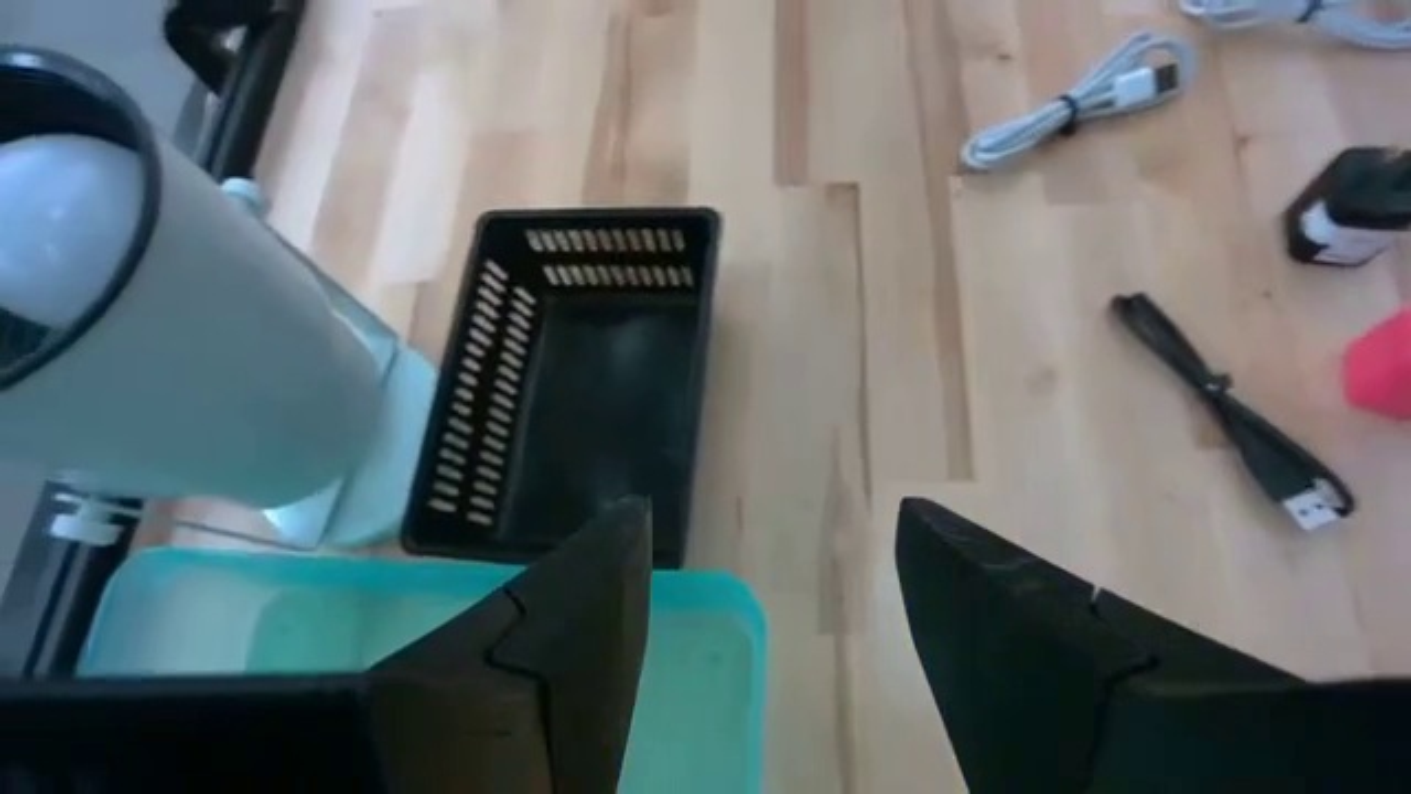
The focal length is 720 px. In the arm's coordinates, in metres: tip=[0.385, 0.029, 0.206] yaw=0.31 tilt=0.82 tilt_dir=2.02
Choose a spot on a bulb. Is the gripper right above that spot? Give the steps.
Bulb: pixel (71, 175)
Spot straight below the gripper: (815, 668)
Error right in the image ~ -0.189 m
Error up in the image ~ 0.111 m
Image right, in the arm's axes = (cos(yaw), sin(yaw)) = (cos(0.31), sin(0.31)) = (0.952, 0.305)
Image up, in the arm's axes = (-sin(yaw), cos(yaw)) = (-0.305, 0.952)
Move = error right * image right + error up * image up = -0.189 * (0.952, 0.305) + 0.111 * (-0.305, 0.952) = (-0.214, 0.048) m
New position = tip + move = (0.385, 0.029) + (-0.214, 0.048) = (0.171, 0.077) m
Distance to move = sqrt((-0.214)**2 + 0.048**2) = 0.219 m
Lined up (within 0.02 m)? 0.219 >= 0.02, so no
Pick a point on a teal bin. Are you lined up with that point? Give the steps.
Teal bin: pixel (203, 609)
Spot straight below the gripper: (815, 668)
Error right in the image ~ -0.283 m
Error up in the image ~ 0.030 m
Image right, in the arm's axes = (cos(yaw), sin(yaw)) = (cos(0.31), sin(0.31)) = (0.952, 0.305)
Image up, in the arm's axes = (-sin(yaw), cos(yaw)) = (-0.305, 0.952)
Move = error right * image right + error up * image up = -0.283 * (0.952, 0.305) + 0.030 * (-0.305, 0.952) = (-0.279, -0.058) m
New position = tip + move = (0.385, 0.029) + (-0.279, -0.058) = (0.106, -0.029) m
Distance to move = sqrt((-0.279)**2 + (-0.058)**2) = 0.285 m
Lined up (within 0.02 m)? 0.285 >= 0.02, so no
